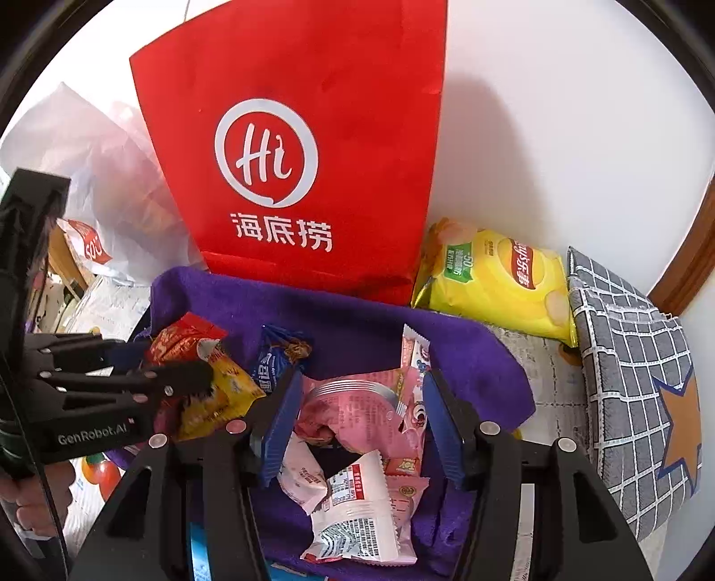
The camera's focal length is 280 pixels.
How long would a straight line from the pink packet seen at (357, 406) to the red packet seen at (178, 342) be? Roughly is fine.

Estimated: 12 cm.

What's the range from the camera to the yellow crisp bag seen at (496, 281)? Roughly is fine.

About 23 cm from the camera.

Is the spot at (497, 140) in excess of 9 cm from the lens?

Yep.

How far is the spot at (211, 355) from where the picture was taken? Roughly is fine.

Around 15 cm.

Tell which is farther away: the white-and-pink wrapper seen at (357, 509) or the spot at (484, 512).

Probably the white-and-pink wrapper seen at (357, 509).

